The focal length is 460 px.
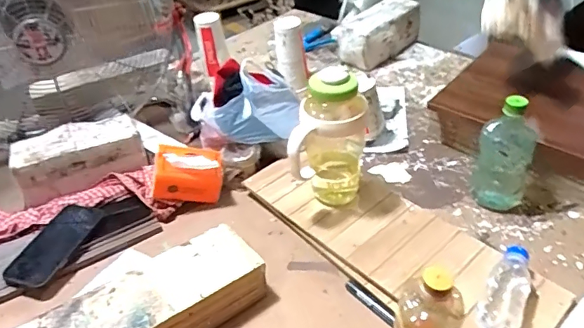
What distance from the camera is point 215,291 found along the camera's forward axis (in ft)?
2.026

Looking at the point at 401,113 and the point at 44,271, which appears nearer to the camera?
the point at 44,271

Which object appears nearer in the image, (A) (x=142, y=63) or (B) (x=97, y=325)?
(B) (x=97, y=325)

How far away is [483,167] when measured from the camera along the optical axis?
2.562 ft

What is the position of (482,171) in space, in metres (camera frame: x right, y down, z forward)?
(0.328, 0.013, 0.789)

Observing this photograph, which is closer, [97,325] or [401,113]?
[97,325]

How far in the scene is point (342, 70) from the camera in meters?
0.684

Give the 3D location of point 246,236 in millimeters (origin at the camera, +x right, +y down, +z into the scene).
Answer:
(-80, 127, 799)

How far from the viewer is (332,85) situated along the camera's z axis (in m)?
0.683

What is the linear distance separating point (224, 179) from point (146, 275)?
0.959 ft

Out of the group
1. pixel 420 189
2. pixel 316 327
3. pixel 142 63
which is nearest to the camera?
pixel 316 327

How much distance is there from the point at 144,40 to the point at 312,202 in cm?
58.8

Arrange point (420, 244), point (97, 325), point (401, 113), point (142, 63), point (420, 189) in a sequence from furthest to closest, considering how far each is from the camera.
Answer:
point (142, 63) > point (401, 113) > point (420, 189) > point (420, 244) > point (97, 325)

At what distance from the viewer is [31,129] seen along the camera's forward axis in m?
1.056

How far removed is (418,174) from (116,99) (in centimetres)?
78.1

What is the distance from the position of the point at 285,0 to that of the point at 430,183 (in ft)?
7.248

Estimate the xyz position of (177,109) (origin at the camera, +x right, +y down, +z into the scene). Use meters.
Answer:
(-0.290, -0.138, 1.158)

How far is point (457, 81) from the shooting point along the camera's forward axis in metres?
0.938

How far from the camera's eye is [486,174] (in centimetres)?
78.5

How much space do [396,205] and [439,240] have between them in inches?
3.89

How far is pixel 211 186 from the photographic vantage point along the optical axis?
84.7 cm

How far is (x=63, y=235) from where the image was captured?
2.631 feet

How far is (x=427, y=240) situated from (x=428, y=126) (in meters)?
0.363
